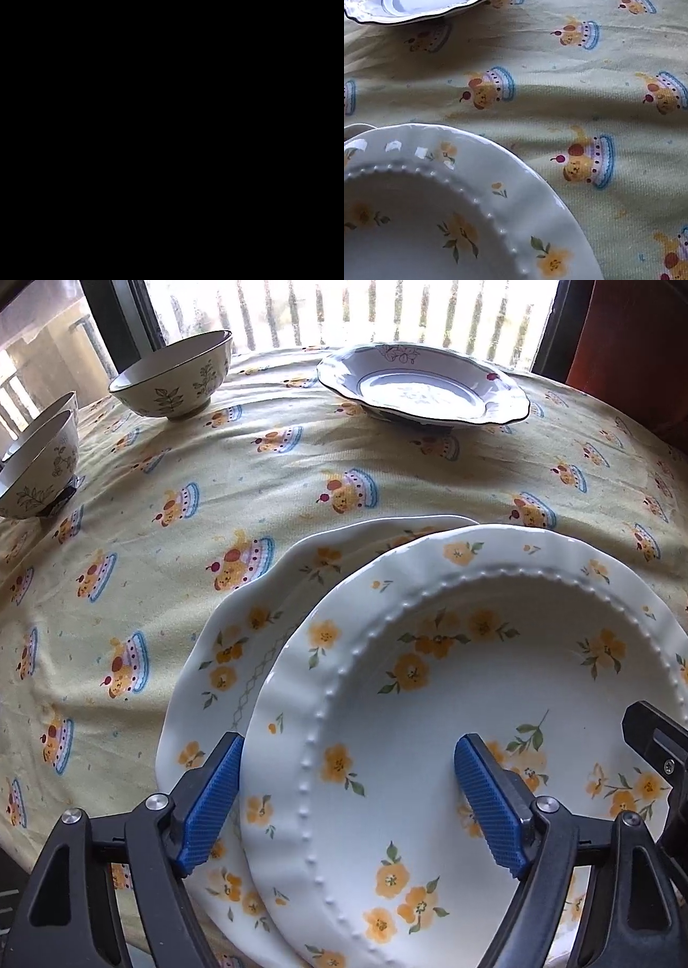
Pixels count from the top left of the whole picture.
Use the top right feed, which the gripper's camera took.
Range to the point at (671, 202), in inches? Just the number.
6.7
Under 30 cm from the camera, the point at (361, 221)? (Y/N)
Y
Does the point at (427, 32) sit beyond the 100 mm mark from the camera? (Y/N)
Y
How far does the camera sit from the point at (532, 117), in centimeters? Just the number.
20.2
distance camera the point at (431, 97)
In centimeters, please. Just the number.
21.5
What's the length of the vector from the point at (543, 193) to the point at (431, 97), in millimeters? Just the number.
130
